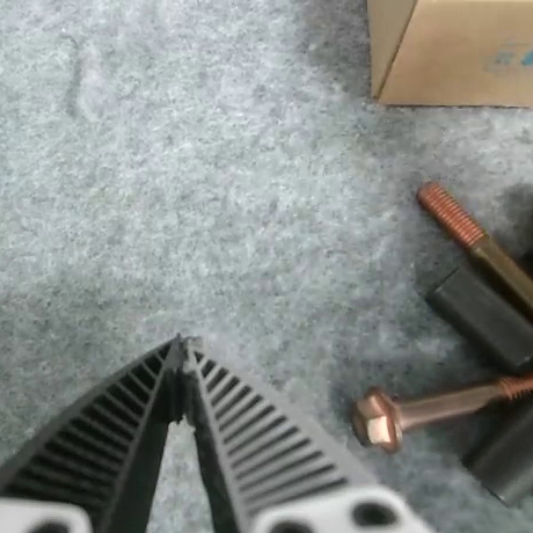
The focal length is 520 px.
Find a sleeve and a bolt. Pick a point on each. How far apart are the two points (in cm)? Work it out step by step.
Sleeve: at (484, 319), depth ~ 16.7 cm
Bolt: at (433, 409), depth ~ 16.2 cm
Offset in the image plane ~ 3.3 cm
Depth offset = 16.7 - 16.2 = 0.5 cm
Straight-line distance = sqrt(offset in the image plane**2 + depth offset**2) = sqrt(3.3**2 + 0.5**2) = 3.3 cm
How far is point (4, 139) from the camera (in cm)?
21.7
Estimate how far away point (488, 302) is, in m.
0.168
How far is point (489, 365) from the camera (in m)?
0.174
